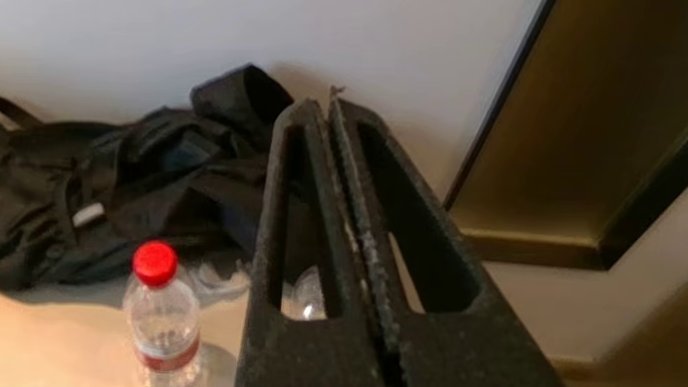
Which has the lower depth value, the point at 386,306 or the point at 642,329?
the point at 386,306
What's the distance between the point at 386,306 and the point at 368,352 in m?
0.007 meters
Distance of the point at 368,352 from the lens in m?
0.081 meters
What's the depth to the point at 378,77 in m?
0.758 meters
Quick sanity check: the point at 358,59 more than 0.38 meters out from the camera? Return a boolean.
true
